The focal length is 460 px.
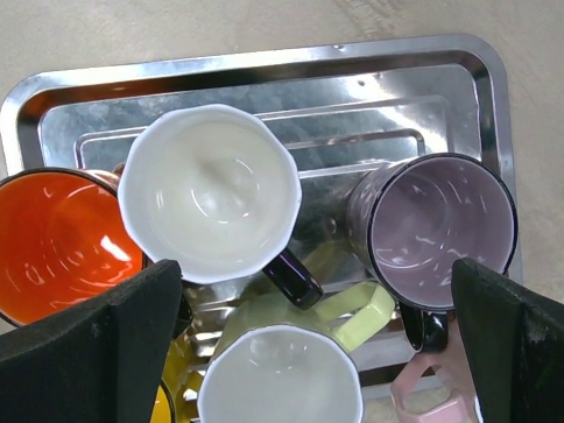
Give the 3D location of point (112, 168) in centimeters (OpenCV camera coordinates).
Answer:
(-11.6, -3.0, 32.6)

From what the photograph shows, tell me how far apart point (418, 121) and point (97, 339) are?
0.290 meters

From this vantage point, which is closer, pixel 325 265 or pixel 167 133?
pixel 167 133

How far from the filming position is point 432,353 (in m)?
0.272

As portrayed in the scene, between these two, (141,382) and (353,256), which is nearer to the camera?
(141,382)

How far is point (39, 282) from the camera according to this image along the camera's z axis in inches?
10.87

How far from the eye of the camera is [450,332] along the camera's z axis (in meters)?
0.272

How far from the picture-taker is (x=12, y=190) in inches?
9.46

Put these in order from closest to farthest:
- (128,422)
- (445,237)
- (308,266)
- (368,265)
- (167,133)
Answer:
(128,422), (167,133), (368,265), (445,237), (308,266)

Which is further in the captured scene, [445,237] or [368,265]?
[445,237]

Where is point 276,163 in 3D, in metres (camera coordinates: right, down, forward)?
(-0.002, -0.024, 0.230)

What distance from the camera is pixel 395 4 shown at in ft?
1.070

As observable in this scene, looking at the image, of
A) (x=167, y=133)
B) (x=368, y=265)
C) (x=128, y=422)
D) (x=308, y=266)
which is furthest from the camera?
(x=308, y=266)

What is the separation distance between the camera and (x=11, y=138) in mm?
311

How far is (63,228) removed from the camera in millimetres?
312

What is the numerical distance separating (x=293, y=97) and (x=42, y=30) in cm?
17.2

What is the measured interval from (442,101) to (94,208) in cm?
25.7

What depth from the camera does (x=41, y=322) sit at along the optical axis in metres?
0.097

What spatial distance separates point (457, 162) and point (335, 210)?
10.7 cm

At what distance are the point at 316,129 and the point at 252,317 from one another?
14.6 cm

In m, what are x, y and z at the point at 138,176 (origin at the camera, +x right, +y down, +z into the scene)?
(-0.066, -0.016, 0.219)

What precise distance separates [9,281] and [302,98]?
0.212 m

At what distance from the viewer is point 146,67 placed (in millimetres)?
314
